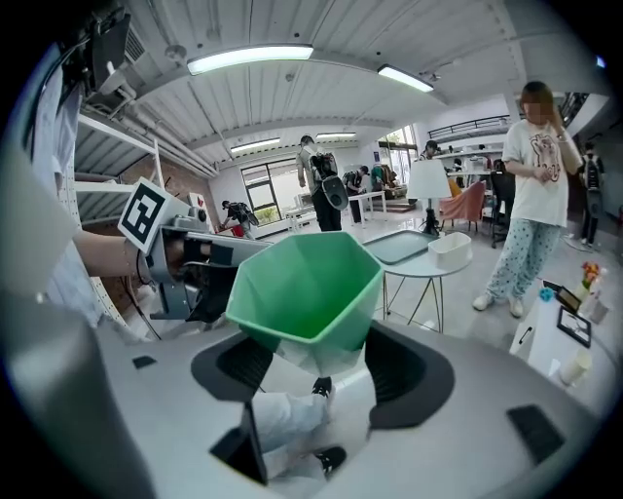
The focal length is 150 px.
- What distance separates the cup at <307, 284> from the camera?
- Approximately 10.4 cm.
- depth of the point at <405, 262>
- The depth is 48.1 cm.
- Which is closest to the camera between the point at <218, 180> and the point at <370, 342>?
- the point at <370, 342>
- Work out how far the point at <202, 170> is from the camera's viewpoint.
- It's roughly 305.3 cm from the lens.
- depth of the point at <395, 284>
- Roughly 136.9 cm from the viewpoint.
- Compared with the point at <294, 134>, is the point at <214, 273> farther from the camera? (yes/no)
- No
